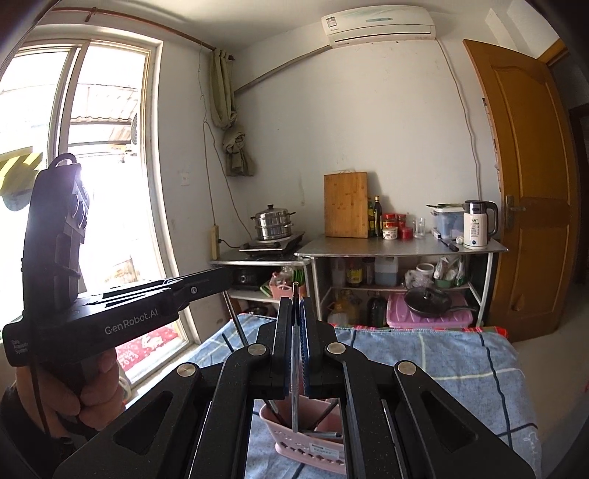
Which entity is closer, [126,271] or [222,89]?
[222,89]

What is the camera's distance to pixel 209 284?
0.157 meters

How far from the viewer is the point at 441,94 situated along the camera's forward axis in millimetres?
1026

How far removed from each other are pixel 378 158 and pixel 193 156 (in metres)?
1.248

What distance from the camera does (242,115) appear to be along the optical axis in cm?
164.6

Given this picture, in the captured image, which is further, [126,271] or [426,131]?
[126,271]

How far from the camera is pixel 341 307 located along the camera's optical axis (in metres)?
1.474

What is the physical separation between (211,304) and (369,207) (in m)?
1.283

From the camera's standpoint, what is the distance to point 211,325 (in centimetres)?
150.7

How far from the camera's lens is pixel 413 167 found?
1273 millimetres

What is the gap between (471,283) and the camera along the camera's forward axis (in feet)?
3.694

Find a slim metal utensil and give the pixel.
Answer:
(295, 397)

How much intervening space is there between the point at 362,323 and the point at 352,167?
3.695ft

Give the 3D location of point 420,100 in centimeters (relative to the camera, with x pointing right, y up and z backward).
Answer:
(86.5, 99.6, -110.8)

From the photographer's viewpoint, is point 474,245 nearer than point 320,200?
Yes

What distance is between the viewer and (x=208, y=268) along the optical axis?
4.882 ft

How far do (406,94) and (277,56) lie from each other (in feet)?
3.533

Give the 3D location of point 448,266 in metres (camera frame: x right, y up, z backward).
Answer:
(1.002, -0.125, -1.204)
